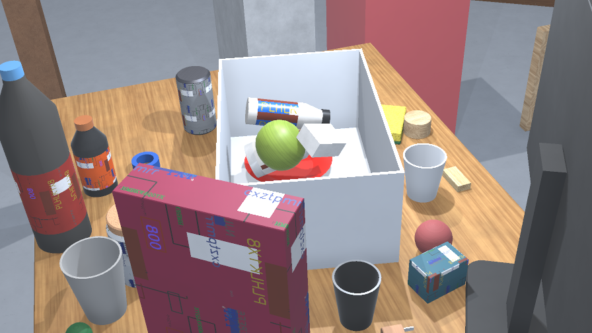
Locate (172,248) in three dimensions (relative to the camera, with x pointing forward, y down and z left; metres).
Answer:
(0.749, 0.090, 0.135)

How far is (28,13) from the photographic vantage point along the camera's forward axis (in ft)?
6.219

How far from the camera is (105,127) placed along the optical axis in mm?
1382

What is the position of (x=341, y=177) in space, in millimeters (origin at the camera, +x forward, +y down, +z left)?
(934, 15, -62)

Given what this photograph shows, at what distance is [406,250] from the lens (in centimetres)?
105.8

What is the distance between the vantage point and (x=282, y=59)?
1238 millimetres

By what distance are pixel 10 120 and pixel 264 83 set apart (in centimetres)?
47.2

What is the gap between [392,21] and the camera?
7.069 feet

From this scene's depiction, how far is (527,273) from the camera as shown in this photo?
0.839 meters

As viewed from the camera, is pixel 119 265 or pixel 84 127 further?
pixel 84 127

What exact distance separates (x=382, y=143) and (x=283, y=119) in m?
0.172

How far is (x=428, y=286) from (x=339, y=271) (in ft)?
0.427

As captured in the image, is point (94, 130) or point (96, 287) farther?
point (94, 130)

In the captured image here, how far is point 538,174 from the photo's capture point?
2.549 feet

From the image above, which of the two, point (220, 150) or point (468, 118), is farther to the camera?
point (468, 118)

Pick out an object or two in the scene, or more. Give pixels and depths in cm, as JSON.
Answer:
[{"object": "cylinder", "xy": [417, 124], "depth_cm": 128.2}, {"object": "block", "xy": [456, 179], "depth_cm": 117.5}, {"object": "bottle", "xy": [93, 158], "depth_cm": 115.1}]

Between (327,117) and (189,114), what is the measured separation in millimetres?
310

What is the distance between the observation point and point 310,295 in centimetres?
99.1
